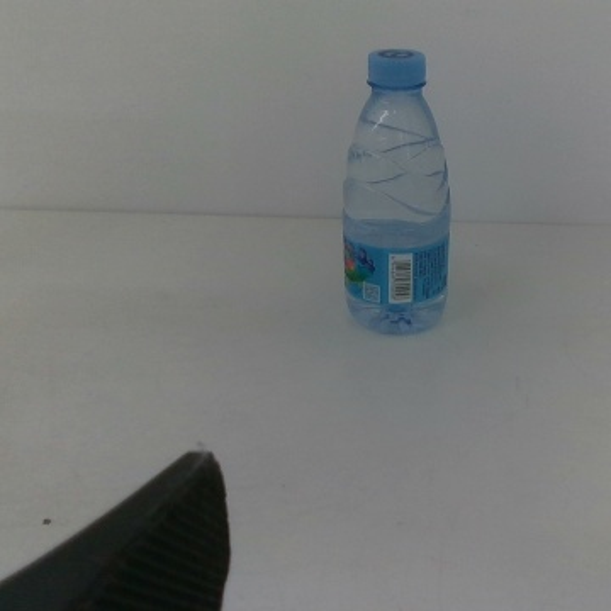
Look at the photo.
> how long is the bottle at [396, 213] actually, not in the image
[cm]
It comes to about 16.6 cm.
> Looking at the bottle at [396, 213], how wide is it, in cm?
It's about 6.3 cm across.
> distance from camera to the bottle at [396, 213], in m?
Around 0.443 m.
